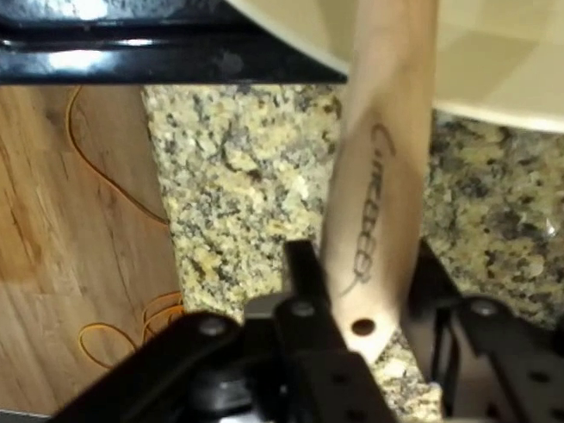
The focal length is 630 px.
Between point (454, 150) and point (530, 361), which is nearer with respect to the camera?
point (530, 361)

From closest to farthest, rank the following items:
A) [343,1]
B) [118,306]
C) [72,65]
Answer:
[343,1]
[72,65]
[118,306]

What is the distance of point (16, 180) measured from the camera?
1.532 metres

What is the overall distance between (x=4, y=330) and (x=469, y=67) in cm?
200.6

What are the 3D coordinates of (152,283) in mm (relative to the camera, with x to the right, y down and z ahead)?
(-344, 192, 1653)

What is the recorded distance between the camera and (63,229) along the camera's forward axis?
5.255 feet

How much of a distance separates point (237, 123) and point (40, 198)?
1.369 meters

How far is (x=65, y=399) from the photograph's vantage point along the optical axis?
81.02 inches

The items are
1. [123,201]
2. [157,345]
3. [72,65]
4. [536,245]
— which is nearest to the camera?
[157,345]

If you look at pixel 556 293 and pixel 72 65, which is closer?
pixel 72 65

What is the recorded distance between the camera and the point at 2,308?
184.4 centimetres

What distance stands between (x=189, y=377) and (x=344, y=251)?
5.5cm

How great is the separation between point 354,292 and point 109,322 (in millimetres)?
1736

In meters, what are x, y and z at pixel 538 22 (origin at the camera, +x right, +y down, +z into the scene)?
(0.066, -0.049, 0.169)

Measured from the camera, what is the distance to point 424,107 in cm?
13.9

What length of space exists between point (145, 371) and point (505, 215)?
9.89 inches

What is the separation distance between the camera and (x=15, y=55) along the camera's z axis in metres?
0.240

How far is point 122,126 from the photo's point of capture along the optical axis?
138.2 cm

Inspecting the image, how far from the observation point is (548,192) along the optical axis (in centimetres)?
30.5

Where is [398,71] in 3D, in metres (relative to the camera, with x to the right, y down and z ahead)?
(0.024, -0.029, 0.135)

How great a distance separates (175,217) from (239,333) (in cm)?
24.4

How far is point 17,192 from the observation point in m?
1.556

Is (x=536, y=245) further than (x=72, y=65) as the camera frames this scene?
Yes
